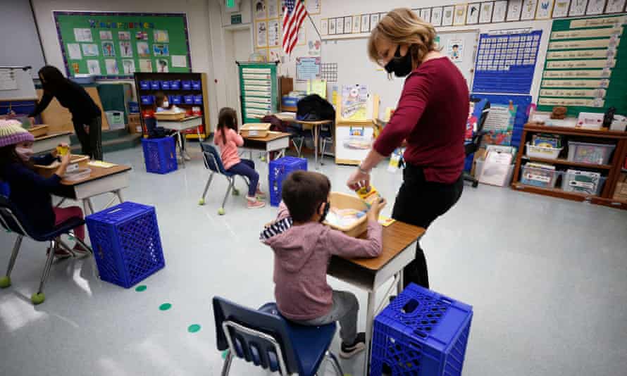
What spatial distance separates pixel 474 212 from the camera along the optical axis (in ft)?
12.4

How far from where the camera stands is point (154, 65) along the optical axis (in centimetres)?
746

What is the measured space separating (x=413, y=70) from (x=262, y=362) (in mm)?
1230

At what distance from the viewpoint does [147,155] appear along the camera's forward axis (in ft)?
16.6

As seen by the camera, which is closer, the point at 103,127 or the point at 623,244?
the point at 623,244

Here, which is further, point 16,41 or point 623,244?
point 16,41

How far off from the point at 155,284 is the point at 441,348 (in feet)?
6.47

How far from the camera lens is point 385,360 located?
1356 mm

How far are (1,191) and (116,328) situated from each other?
2.59 metres

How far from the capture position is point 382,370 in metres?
1.44

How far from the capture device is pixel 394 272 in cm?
151

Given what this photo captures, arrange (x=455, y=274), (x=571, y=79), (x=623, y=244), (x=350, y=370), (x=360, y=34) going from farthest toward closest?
(x=360, y=34) > (x=571, y=79) > (x=623, y=244) > (x=455, y=274) > (x=350, y=370)

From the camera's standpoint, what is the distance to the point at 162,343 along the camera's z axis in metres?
1.91

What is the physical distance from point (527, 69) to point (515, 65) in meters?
0.15

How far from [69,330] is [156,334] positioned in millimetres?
512

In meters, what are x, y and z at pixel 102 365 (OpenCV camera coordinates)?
(-1.06, 0.89, 1.76)

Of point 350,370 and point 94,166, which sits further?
point 94,166

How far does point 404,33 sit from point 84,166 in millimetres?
2291

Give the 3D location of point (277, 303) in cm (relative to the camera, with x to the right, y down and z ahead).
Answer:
(-15, 47, 143)

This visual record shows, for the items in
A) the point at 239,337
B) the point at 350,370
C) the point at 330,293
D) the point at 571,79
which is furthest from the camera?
the point at 571,79

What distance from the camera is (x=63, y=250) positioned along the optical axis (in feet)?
8.95

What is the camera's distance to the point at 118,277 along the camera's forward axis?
7.81ft

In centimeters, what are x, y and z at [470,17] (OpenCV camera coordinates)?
(217, -235, 483)
